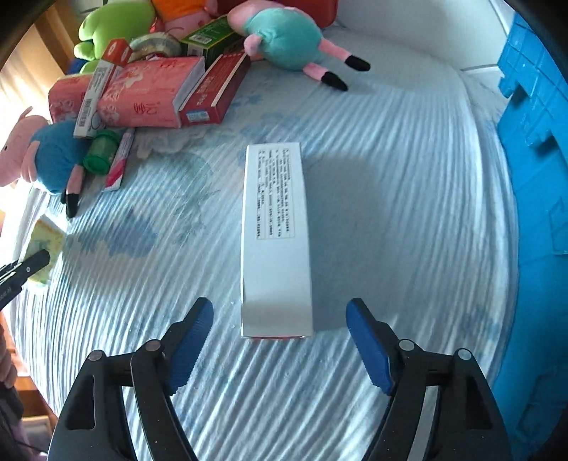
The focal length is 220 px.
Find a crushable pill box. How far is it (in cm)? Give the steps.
Pixel: (275, 242)
Opposite edges: (241, 241), (308, 240)
Span in the image = √((308 - 241)² + (241 - 240)²) = 67 px
Actual span ≈ 3.7 cm
Depth = focal length · actual span / span in the image = 220 · 3.7 / 67 = 12.1 cm
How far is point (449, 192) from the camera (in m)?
0.154
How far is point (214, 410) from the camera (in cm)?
11.8
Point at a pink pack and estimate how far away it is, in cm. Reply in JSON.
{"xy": [148, 93], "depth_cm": 15.8}
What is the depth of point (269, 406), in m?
0.118
